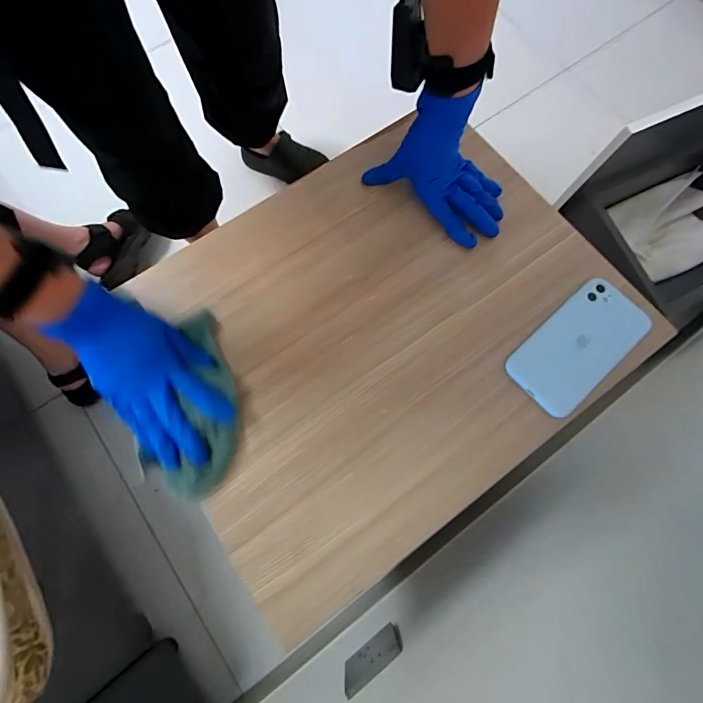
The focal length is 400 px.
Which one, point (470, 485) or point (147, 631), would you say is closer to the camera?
point (470, 485)

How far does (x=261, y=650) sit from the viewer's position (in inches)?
30.65

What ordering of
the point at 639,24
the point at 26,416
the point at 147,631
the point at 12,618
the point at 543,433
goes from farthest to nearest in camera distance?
the point at 639,24, the point at 26,416, the point at 147,631, the point at 12,618, the point at 543,433

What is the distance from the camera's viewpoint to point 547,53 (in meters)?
1.438

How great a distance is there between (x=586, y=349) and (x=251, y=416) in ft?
1.134

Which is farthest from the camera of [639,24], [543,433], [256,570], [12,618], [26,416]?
[639,24]

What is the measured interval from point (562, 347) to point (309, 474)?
286 mm

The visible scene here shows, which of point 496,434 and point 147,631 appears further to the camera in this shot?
point 147,631

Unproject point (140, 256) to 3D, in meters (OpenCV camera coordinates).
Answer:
(-0.486, -0.219, 0.932)

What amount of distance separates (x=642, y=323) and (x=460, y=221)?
0.712ft

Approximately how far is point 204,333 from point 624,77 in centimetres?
177.2

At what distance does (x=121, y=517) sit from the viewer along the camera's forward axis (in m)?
0.842

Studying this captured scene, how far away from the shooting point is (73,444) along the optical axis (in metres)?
0.892

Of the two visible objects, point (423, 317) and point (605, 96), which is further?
point (605, 96)

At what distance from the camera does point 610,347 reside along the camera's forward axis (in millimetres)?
411

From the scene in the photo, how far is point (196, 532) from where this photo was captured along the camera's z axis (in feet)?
2.736

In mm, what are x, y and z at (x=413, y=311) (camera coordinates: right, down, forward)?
(67, -43, 436)

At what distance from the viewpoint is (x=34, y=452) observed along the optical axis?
2.625 ft

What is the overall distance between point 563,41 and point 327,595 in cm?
186.1

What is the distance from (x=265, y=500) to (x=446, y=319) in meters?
0.259

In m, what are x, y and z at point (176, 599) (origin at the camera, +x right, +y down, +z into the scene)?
(-0.352, 0.498, 0.810)

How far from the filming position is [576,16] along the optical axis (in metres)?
1.393

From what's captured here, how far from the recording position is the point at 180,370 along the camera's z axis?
1.267ft
